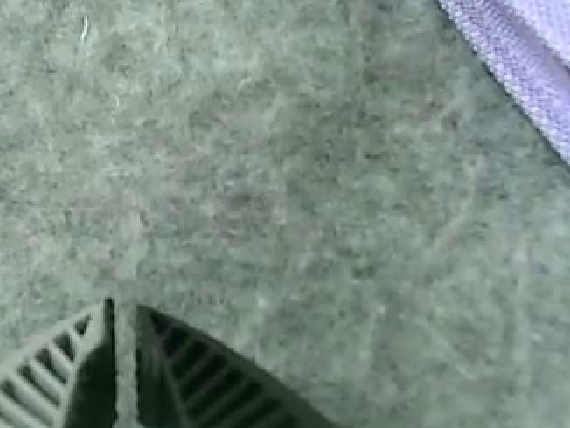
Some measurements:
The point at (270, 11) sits 17 centimetres from the camera.
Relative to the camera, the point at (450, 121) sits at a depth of 17 centimetres.
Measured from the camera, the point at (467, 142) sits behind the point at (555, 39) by 2 centimetres.
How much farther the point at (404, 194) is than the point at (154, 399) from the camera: 5 centimetres.
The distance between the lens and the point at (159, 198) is 16 centimetres.
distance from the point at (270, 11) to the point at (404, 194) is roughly 5 centimetres
